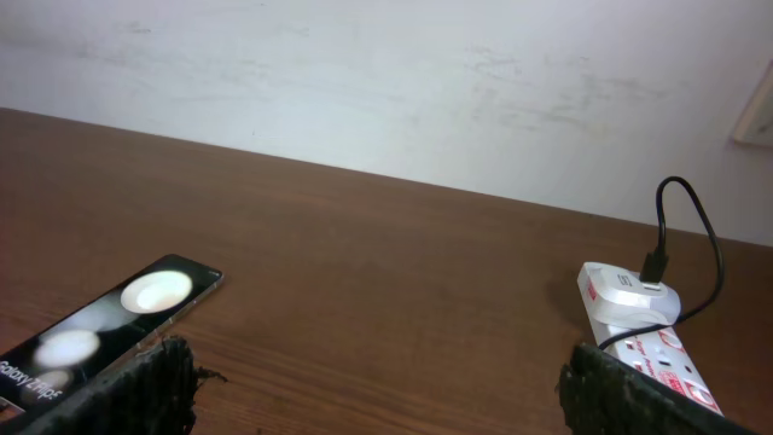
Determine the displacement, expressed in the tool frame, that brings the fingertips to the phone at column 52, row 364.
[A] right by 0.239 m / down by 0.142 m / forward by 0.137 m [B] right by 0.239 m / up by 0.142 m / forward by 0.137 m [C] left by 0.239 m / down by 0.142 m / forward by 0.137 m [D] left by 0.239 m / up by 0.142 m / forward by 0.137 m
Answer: C
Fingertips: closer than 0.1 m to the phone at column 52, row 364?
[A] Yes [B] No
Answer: B
